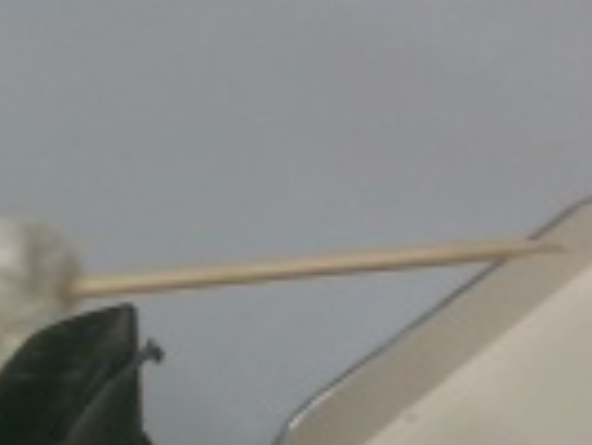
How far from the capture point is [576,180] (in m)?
0.293

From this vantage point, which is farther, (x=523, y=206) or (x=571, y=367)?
(x=523, y=206)

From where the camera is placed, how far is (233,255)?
27.5 centimetres

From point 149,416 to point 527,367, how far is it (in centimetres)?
9.4

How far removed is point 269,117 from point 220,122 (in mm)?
16

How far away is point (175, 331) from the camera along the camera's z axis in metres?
0.255

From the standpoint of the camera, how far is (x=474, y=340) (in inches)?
9.40

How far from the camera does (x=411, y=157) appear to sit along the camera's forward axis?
1.001 ft

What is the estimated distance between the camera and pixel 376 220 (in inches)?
11.16

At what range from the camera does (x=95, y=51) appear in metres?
0.359

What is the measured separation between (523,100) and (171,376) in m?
0.156

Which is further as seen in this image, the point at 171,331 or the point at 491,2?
the point at 491,2

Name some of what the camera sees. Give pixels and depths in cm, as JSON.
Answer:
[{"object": "white tray", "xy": [438, 358], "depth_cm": 23.2}]

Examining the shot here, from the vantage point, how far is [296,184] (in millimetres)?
298

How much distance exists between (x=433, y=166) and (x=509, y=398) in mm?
92

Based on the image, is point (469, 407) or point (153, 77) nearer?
point (469, 407)

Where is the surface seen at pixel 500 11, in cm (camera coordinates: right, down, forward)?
(7.6, -7.7, 36.7)

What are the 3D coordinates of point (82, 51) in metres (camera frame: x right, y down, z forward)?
(-0.077, -0.061, 0.361)
